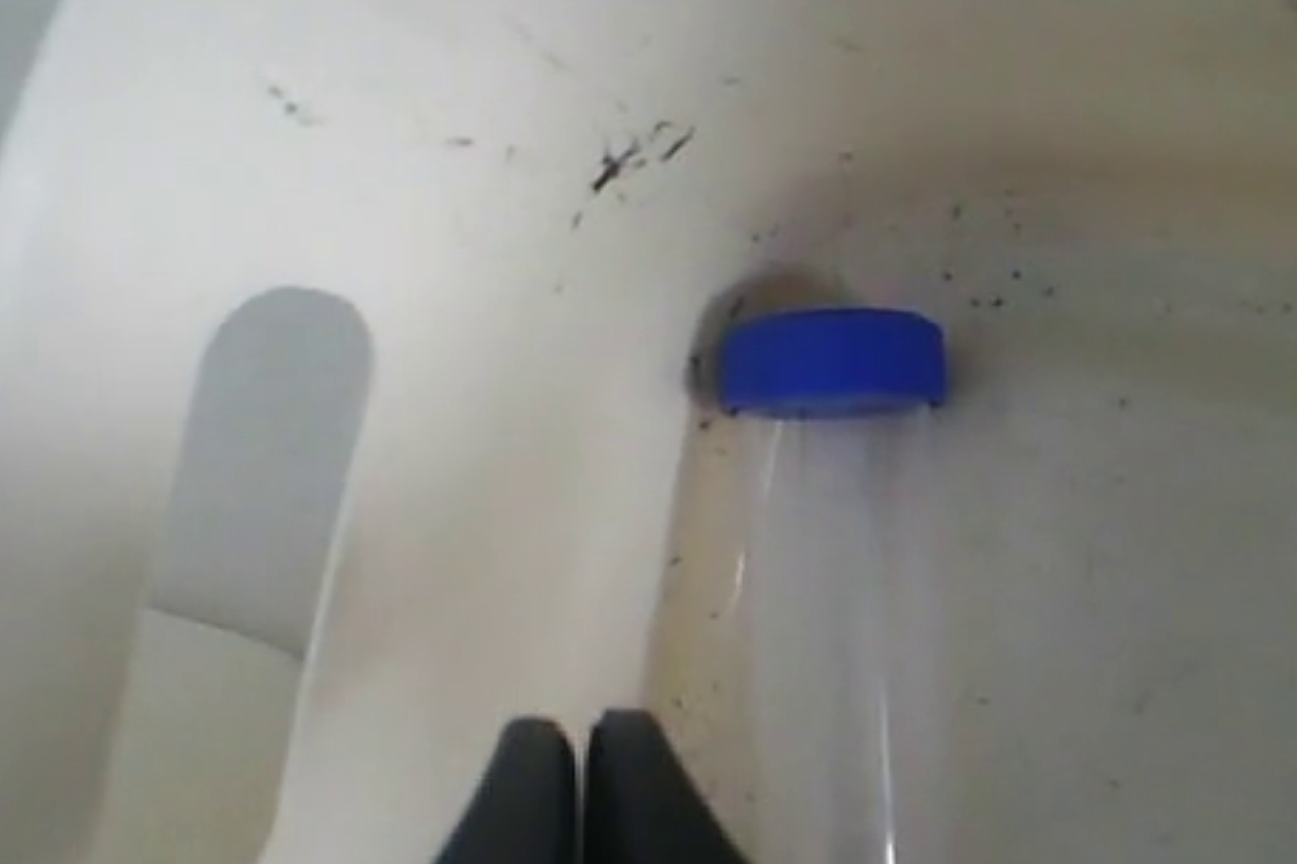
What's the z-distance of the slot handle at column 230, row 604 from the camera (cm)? 31.3 cm
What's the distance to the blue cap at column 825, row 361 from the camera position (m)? 0.208 m
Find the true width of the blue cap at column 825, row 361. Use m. 0.017 m
